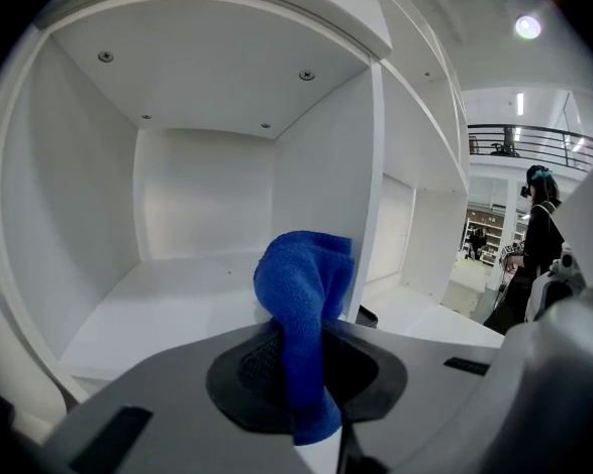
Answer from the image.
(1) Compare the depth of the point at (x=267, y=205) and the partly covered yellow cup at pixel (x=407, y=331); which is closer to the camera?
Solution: Partly covered yellow cup not found
